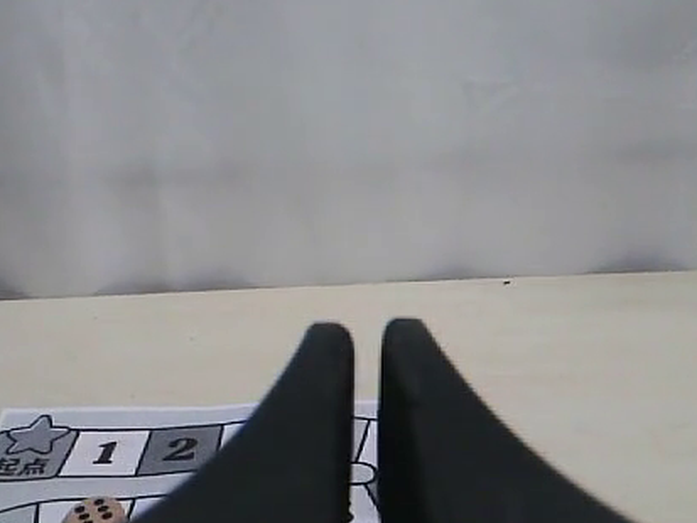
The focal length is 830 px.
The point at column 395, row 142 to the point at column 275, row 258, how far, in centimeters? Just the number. 15.1
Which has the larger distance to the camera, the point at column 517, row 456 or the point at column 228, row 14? point at column 228, row 14
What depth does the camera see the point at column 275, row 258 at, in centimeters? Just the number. 74.8
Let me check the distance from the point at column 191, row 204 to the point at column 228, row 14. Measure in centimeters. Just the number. 16.9
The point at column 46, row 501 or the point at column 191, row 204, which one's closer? point at column 46, row 501
